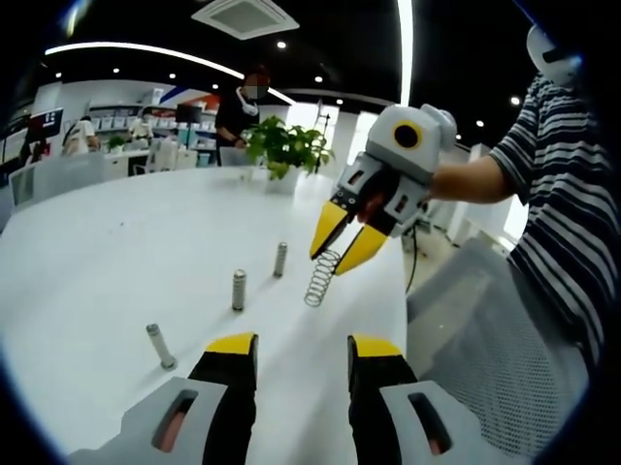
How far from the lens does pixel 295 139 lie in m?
0.76

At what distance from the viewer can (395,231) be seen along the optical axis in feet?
0.54

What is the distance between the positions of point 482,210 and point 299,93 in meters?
5.20

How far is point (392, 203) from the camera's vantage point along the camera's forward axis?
0.17 meters

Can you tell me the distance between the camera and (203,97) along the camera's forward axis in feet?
12.68

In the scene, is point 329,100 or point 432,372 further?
point 329,100

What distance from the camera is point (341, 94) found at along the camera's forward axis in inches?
150.95

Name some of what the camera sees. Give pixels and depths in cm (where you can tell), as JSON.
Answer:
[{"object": "pins", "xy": [240, 289], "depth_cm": 22.0}, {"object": "spring", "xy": [322, 277]}]

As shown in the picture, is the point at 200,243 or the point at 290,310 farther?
the point at 200,243

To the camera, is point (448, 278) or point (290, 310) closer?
point (290, 310)

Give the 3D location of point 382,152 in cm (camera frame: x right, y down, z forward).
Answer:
(7.6, -8.8, 18.3)

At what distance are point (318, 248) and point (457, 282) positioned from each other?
0.896 feet

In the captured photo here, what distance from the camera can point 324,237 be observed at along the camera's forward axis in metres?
0.15

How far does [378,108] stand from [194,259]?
5.21 meters

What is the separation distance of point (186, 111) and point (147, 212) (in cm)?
349.8

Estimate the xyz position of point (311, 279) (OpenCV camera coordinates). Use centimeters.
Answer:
(0.8, 6.4, 33.2)

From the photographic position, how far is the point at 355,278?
36.2cm

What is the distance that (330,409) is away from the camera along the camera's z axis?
0.14 m
